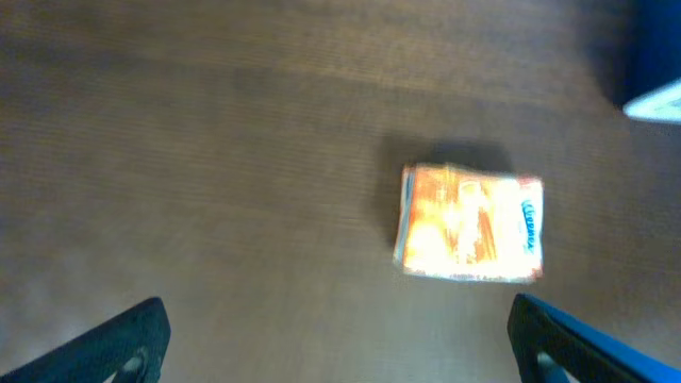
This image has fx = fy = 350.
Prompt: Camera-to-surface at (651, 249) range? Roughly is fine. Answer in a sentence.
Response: Relative to the camera, the surface at (651, 249) sits at a depth of 212 millimetres.

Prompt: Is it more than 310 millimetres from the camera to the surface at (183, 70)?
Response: no

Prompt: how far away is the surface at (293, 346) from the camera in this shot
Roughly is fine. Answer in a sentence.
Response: Looking through the camera, the surface at (293, 346) is about 209 millimetres away.

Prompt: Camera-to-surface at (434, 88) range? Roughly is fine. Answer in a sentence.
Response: The scene depth at the surface at (434, 88) is 203 millimetres.

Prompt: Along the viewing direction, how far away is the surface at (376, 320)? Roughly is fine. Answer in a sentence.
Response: Seen from the camera, the surface at (376, 320) lies at a depth of 210 millimetres.

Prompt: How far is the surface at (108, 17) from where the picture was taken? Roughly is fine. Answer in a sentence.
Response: The surface at (108, 17) lies at roughly 196 millimetres from the camera.

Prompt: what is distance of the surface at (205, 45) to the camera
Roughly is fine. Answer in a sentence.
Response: Judging by eye, the surface at (205, 45) is 198 millimetres from the camera.

